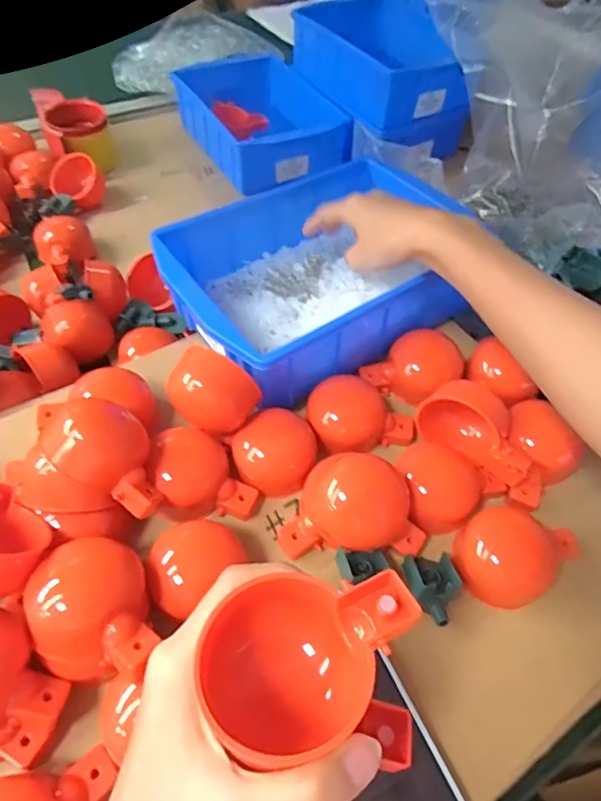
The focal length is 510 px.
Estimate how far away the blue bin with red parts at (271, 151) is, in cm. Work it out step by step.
Edge pixels: (181, 121), (352, 122)
True size: about 25.1 cm
Size in pixels = sqrt((352 - 181)^2 + (122 - 121)^2) = 171 px
Depth = focal length * true size / size in pixels = 510 * 25.1 / 171 = 74.9 cm
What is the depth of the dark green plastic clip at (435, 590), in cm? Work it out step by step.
Edge pixels: (409, 556), (444, 626)
True size: about 5.0 cm
Size in pixels = sqrt((444 - 409)^2 + (626 - 556)^2) = 78 px
Depth = focal length * true size / size in pixels = 510 * 5.0 / 78 = 32.7 cm
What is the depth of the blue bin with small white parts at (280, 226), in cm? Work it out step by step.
Edge pixels: (181, 316), (470, 213)
True size: about 26.5 cm
Size in pixels = sqrt((470 - 181)^2 + (316 - 213)^2) = 307 px
Depth = focal length * true size / size in pixels = 510 * 26.5 / 307 = 44.0 cm
